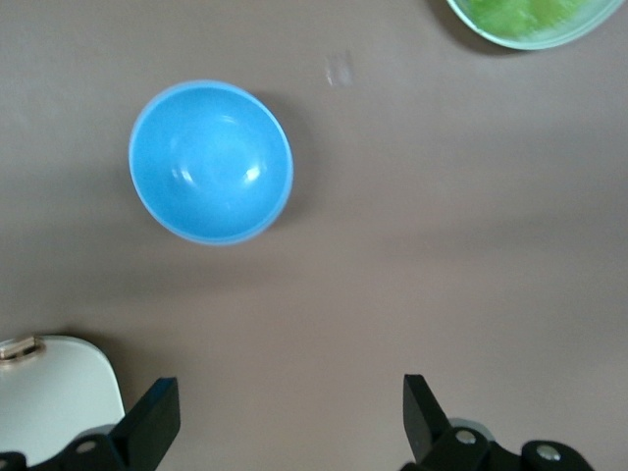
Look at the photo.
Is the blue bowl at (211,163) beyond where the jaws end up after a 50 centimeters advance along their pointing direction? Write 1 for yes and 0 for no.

0

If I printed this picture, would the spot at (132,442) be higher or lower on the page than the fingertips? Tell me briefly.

In the picture, the spot at (132,442) appears lower than the fingertips.

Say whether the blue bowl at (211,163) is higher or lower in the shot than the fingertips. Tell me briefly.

The blue bowl at (211,163) is higher in the shot.

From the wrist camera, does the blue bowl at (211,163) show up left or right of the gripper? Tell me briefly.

In this image, the blue bowl at (211,163) sits on the gripper's left.

